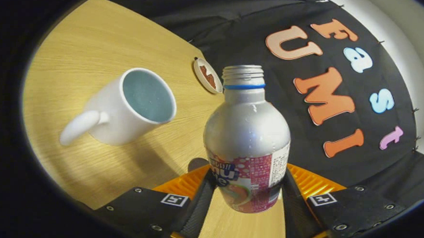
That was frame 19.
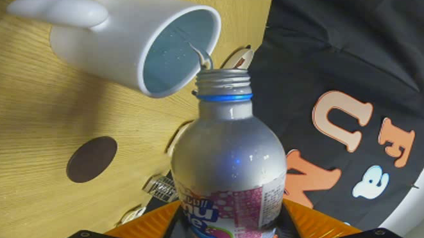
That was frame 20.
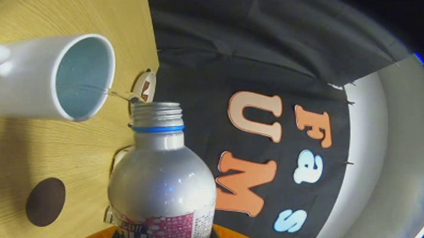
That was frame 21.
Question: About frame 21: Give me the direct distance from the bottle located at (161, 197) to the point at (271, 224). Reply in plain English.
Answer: 97.4 centimeters

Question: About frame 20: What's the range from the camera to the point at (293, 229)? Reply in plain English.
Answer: The depth is 8.7 centimeters.

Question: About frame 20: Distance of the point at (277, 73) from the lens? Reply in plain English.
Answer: 93.3 centimeters from the camera.

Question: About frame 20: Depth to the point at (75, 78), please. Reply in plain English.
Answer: Somewhere near 20.5 centimeters.

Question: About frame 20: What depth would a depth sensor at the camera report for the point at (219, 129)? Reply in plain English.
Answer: Close to 10.0 centimeters.

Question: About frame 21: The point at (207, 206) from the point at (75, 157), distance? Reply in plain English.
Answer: ~36.2 centimeters

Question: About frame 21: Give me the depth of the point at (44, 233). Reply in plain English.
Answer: Roughly 17.2 centimeters.

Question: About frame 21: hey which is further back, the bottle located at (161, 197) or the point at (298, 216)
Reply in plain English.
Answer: Probably the point at (298, 216).

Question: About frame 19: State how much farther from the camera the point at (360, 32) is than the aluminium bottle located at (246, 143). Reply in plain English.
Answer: Approximately 39.7 centimeters.

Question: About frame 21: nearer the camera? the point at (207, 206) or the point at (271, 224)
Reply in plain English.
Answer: The point at (207, 206) sits closer.

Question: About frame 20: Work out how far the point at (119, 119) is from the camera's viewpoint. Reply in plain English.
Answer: Maybe 36.2 centimeters.

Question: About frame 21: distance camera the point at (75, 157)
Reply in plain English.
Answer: Maybe 32.6 centimeters.

